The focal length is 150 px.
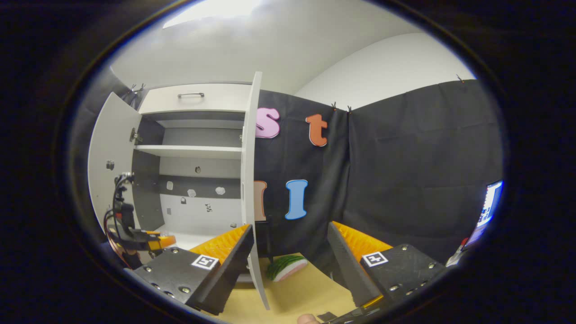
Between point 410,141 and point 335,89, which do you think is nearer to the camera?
point 410,141

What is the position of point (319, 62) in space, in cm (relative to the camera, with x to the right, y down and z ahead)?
(49.6, -183.5, 168.6)

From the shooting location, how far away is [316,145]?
1007mm

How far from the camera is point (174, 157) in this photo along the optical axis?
55.9 centimetres

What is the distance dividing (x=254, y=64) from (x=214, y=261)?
251.9cm

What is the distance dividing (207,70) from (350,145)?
8.144 ft

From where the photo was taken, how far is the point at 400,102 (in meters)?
0.723

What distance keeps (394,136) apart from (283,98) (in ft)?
2.814

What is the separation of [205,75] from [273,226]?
2704mm

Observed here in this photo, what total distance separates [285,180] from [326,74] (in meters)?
2.033

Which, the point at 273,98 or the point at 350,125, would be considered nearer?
the point at 273,98

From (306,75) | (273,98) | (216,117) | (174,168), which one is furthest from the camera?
(306,75)

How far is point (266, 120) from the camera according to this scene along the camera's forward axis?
85.5 cm

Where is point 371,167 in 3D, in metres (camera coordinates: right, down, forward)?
(0.604, 0.021, 0.922)

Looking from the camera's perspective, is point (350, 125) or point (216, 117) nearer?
point (216, 117)

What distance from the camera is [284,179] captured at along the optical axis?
0.897 meters

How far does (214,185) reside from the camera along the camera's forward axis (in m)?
0.659

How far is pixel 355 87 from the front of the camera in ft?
4.234

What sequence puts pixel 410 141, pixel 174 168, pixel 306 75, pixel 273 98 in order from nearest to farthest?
1. pixel 174 168
2. pixel 410 141
3. pixel 273 98
4. pixel 306 75

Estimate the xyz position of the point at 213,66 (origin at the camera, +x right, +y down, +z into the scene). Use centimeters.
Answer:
(-117.9, -177.2, 155.1)

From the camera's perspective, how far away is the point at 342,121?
1145 millimetres

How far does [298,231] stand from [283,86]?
9.030 feet

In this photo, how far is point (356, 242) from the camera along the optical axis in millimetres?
96
